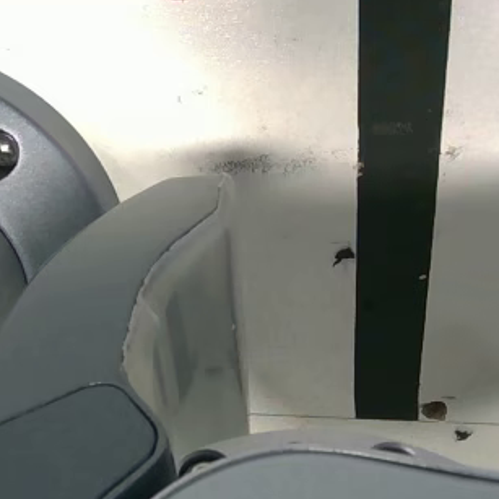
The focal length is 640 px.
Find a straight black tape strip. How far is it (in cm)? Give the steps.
Position in the image: (407, 156)
Edge pixels: (359, 157), (438, 163)
Span in the image = √((438 - 359)² + (163 - 157)²) = 79 px
Actual span ≈ 2.0 cm
Distance = focal length × actual span / span in the image = 640 × 2.0 / 79 = 16.2 cm
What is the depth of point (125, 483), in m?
0.064
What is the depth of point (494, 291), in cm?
17.6
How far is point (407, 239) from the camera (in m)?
0.171
